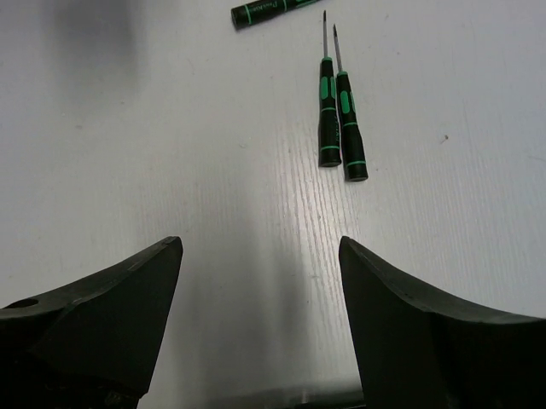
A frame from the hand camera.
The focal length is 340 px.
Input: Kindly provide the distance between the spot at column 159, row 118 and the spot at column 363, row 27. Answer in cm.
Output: about 20.4 centimeters
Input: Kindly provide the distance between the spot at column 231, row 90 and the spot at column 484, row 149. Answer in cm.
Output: about 23.0 centimeters
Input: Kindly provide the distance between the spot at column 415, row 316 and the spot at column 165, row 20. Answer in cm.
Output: about 34.0 centimeters
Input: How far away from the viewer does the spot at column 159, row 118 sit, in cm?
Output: about 30.2 centimeters
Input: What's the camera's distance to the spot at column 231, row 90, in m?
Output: about 0.303 meters
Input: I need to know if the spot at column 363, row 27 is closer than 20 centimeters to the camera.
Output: no
